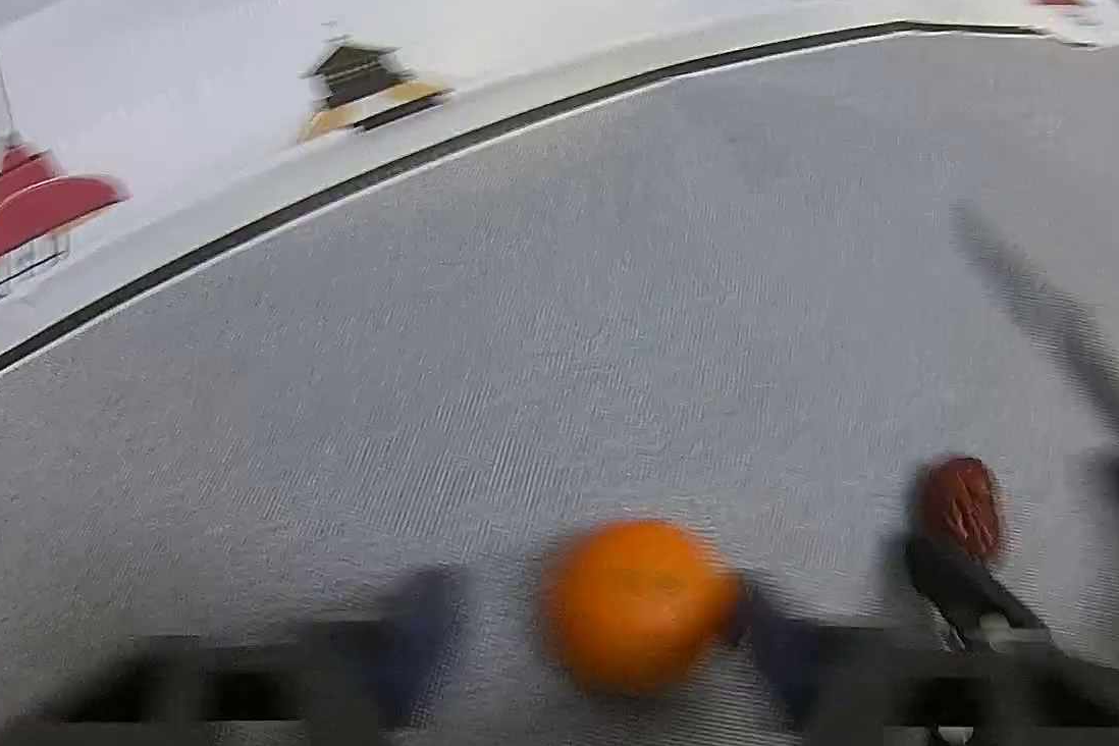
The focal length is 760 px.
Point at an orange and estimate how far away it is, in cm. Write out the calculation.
Position in the image: (642, 596)
Opposite edges: (573, 673), (693, 536)
Apparent span = sqrt((693 - 573)^2 + (673 - 536)^2) = 182 px
Real span: about 3.5 cm
Depth = focal length * real span / apparent span = 760 * 3.5 / 182 = 14.6 cm
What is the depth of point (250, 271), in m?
0.203
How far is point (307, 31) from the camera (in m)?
0.247
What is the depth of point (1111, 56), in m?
0.367
